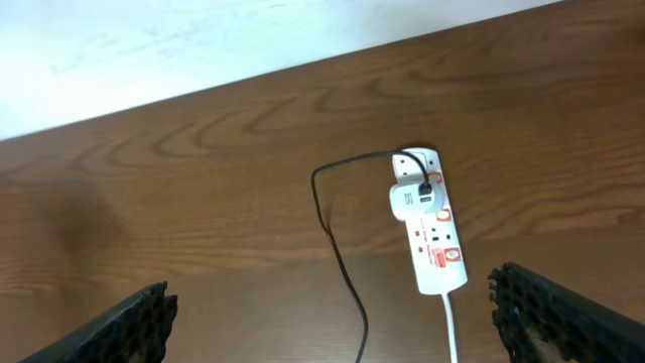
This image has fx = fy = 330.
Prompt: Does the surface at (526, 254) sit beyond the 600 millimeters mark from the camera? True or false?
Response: False.

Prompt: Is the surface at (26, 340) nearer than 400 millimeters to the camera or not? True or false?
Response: False.

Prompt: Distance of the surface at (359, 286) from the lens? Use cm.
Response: The camera is 48.4 centimeters from the surface at (359, 286).

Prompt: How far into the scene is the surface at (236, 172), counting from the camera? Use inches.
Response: Looks like 23.1 inches.

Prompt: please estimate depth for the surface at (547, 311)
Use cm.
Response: I'd say 7.1 centimeters.

